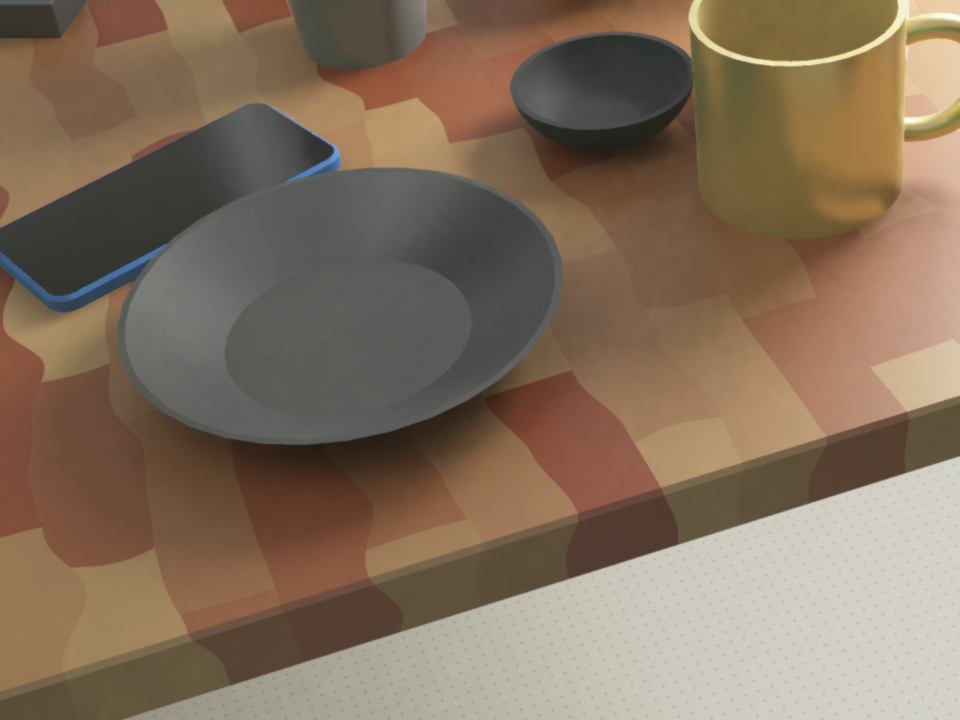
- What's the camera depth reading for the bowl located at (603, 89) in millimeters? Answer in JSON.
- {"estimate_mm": 855}
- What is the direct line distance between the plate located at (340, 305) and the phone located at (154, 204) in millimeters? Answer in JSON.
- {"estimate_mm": 118}
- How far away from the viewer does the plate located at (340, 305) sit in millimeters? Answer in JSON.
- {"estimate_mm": 755}
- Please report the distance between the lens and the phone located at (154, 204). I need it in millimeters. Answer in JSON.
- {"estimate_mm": 821}
